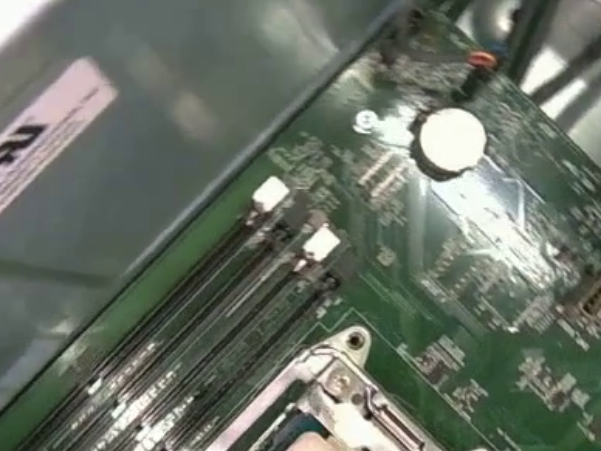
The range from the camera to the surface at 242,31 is 12 cm.
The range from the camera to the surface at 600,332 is 20 cm.
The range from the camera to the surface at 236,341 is 19 cm.
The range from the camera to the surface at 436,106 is 20 cm.
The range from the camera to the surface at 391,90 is 20 cm.
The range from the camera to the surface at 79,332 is 19 cm.
